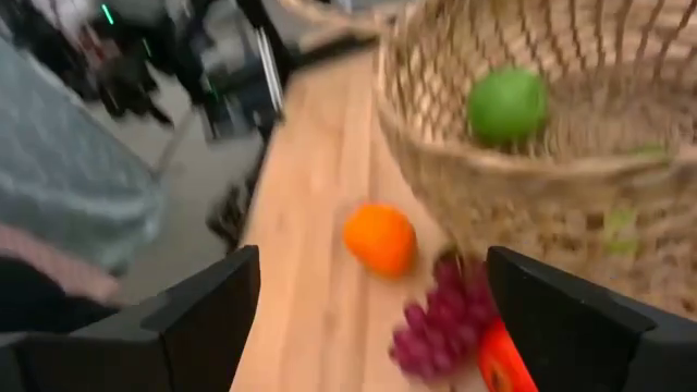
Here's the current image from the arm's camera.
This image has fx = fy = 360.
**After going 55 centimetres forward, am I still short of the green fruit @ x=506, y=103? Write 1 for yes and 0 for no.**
0

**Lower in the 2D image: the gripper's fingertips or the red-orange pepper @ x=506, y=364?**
the red-orange pepper @ x=506, y=364

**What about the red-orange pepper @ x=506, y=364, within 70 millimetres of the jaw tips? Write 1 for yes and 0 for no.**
0

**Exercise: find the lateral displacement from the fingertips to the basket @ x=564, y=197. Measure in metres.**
right 0.089 metres

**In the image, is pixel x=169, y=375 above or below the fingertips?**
below

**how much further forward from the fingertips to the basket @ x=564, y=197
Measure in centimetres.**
5.5 centimetres

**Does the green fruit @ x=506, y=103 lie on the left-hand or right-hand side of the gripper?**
right

